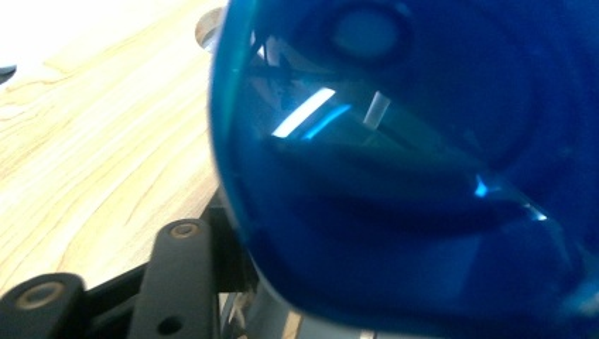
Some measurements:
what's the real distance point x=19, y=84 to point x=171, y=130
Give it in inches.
Measured point to point, point x=19, y=84 and point x=171, y=130 are 4.8 inches apart.
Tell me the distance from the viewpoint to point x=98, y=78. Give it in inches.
In this image, the depth of point x=98, y=78 is roughly 8.8 inches.
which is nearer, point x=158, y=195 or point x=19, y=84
Of point x=158, y=195 and point x=19, y=84, the lower depth value goes to point x=158, y=195.
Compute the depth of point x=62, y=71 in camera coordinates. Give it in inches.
By my estimate, point x=62, y=71 is 8.9 inches from the camera.
